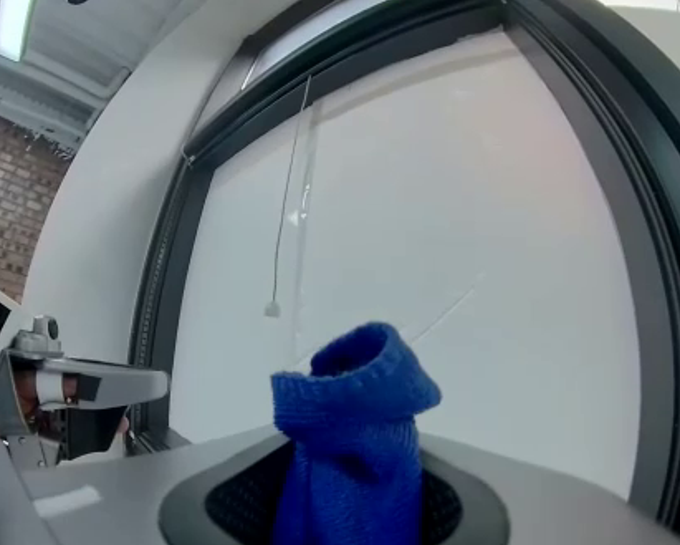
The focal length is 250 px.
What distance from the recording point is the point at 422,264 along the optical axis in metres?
0.281

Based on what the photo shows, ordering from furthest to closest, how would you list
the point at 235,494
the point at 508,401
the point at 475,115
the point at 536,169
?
1. the point at 475,115
2. the point at 536,169
3. the point at 508,401
4. the point at 235,494

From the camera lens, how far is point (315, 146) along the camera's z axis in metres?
0.468

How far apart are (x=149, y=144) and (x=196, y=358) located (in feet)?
2.172

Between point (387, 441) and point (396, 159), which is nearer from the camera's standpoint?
point (387, 441)

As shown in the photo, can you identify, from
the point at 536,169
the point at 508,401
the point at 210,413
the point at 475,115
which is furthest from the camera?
the point at 210,413

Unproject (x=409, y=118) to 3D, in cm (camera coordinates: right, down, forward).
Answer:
(10.9, -24.7, 36.6)

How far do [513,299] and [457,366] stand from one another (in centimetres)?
8.8

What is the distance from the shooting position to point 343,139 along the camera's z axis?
430mm

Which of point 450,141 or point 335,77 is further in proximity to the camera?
point 335,77

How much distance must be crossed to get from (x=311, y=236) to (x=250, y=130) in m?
0.393

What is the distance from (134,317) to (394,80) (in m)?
0.793

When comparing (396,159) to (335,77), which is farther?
(335,77)

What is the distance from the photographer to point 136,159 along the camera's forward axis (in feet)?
1.937

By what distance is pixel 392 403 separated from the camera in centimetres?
6.3

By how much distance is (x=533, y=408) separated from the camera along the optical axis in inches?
6.83

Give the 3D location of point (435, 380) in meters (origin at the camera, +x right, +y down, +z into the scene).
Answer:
(0.099, 0.108, 0.230)

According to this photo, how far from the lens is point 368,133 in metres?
0.402

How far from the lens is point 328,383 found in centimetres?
6.3

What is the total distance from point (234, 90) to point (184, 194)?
0.601 meters

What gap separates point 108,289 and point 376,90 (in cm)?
75.5

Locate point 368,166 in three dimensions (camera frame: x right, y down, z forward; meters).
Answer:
(0.043, -0.164, 0.377)

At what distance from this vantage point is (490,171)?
0.271 metres
